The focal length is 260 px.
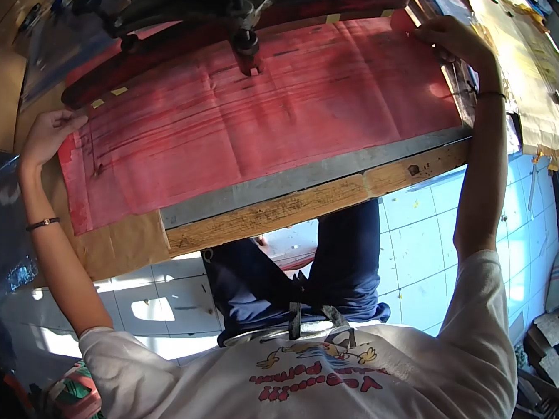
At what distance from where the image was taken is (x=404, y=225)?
1135 mm

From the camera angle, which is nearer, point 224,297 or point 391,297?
point 224,297

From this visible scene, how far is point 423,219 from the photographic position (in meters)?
1.128

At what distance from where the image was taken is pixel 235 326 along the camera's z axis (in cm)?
50.9

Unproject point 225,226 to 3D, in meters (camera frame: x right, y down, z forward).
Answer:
(-0.062, 0.020, 0.290)

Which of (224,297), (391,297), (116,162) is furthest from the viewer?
(391,297)

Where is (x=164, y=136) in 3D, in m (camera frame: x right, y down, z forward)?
(-0.145, -0.092, 0.292)

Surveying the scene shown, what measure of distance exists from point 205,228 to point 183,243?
3.4cm

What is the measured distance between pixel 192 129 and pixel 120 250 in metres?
0.185

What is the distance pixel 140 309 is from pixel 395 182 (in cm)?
132.9

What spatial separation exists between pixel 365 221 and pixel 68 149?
1.660 feet

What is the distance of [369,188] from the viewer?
0.953 feet

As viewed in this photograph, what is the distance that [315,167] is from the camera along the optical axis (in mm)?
289

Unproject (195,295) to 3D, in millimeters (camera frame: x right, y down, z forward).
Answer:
(-398, 425, 1144)

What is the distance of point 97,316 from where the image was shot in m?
0.260

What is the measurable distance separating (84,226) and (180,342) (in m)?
1.042

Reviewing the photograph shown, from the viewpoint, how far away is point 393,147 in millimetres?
288

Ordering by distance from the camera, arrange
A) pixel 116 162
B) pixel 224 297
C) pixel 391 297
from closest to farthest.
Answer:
pixel 116 162 < pixel 224 297 < pixel 391 297

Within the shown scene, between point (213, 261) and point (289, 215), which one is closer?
point (289, 215)

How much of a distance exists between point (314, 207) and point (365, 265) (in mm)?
224

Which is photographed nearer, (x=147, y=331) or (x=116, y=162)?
(x=116, y=162)

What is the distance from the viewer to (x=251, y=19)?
0.161 m

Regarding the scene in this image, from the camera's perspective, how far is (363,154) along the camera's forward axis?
11.36 inches
